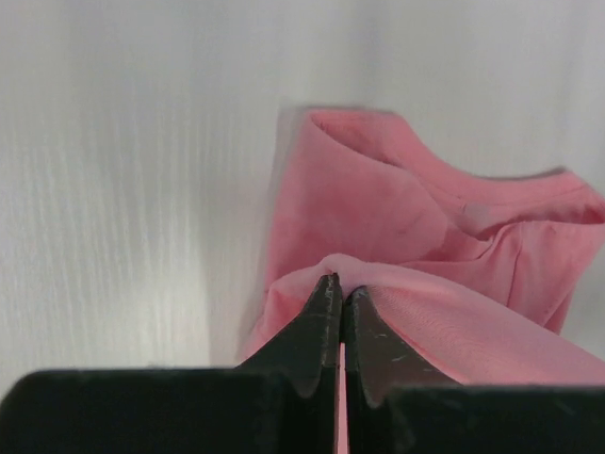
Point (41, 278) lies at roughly 0.220 metres from the camera.
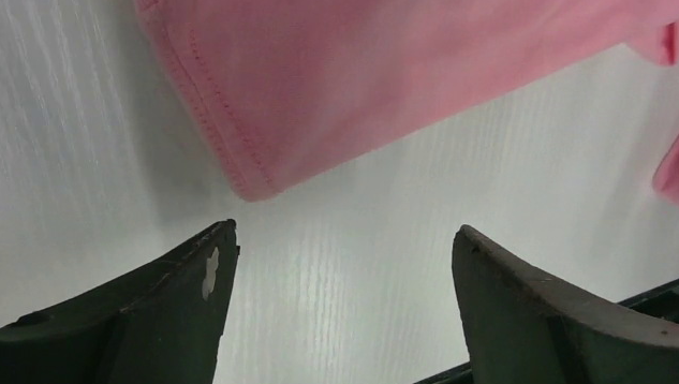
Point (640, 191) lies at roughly 0.271 metres from the camera.
